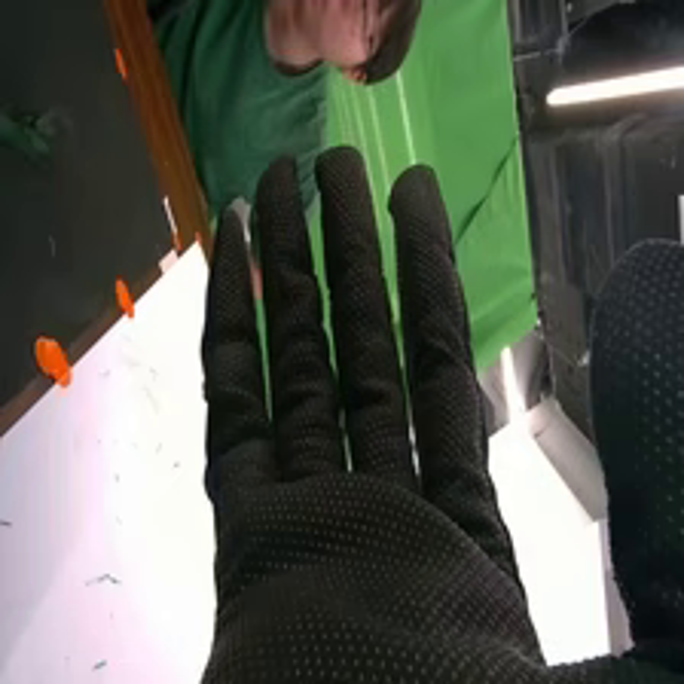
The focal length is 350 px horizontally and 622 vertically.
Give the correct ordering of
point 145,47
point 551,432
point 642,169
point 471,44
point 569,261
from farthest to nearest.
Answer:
1. point 551,432
2. point 569,261
3. point 642,169
4. point 471,44
5. point 145,47

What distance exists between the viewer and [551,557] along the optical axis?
8.546ft

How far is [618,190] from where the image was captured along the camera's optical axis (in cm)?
194.1

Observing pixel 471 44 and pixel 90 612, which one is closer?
pixel 90 612

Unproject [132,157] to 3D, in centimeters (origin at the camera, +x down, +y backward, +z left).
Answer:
(-10.1, -33.6, 20.8)

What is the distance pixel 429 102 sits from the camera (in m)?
1.33

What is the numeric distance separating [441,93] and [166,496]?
1318 mm

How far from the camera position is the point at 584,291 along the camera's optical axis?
7.714 feet

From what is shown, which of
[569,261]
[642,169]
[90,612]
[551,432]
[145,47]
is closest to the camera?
[90,612]

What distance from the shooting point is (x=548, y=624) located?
8.588 ft

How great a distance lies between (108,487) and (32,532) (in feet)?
0.17

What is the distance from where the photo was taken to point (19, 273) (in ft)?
0.63

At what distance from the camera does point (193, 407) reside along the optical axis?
13.73 inches

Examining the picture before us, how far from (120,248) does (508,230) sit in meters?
1.47

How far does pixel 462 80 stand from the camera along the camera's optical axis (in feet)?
4.34

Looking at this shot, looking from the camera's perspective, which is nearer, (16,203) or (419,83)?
(16,203)

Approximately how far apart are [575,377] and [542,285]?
1.860ft

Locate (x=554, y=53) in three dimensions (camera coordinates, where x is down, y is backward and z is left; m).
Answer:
(-1.007, -2.137, -1.305)

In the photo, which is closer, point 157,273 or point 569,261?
point 157,273

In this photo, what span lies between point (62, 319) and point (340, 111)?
47.56 inches

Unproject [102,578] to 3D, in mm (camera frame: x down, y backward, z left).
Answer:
(79, -202, 144)

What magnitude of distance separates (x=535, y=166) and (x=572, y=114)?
0.34 metres

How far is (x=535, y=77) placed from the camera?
2.31 meters
